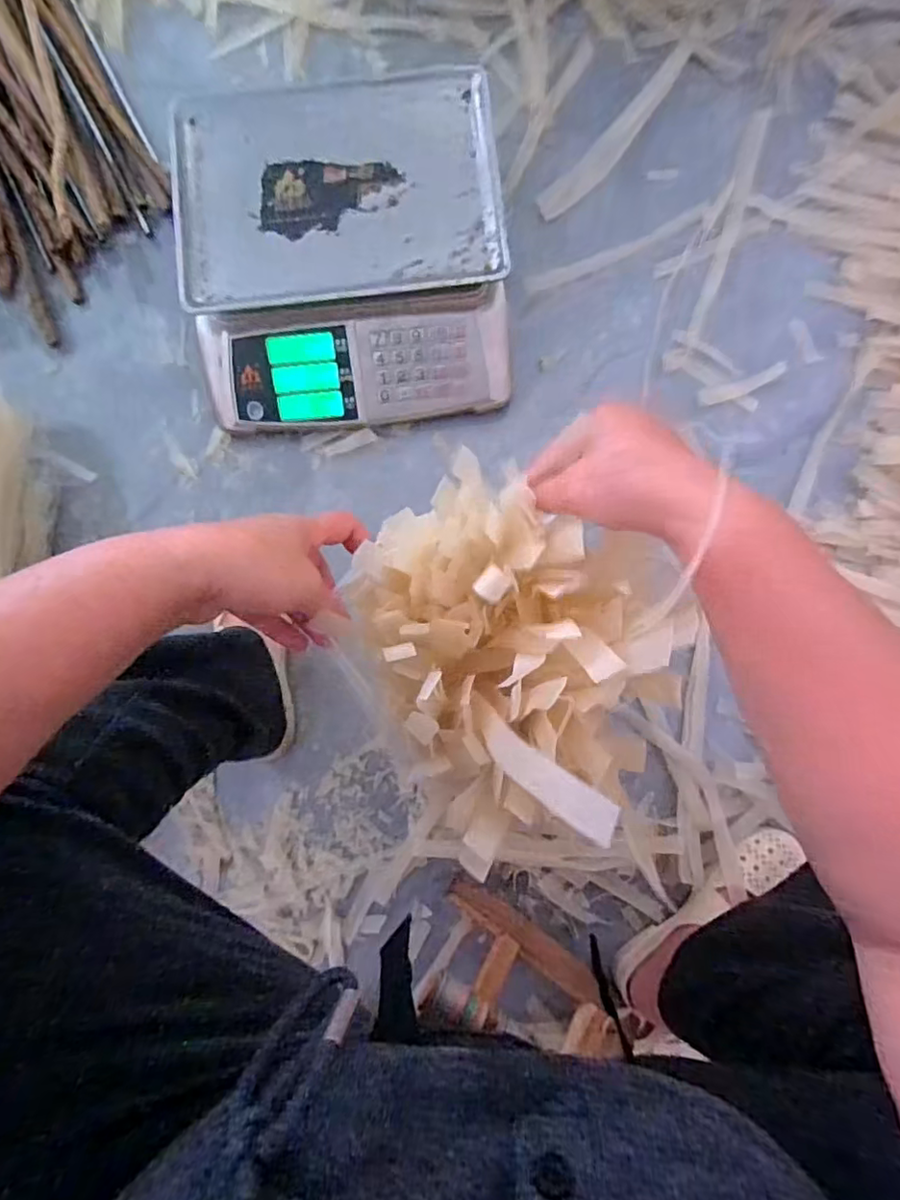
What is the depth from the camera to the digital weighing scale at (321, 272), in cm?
65.2
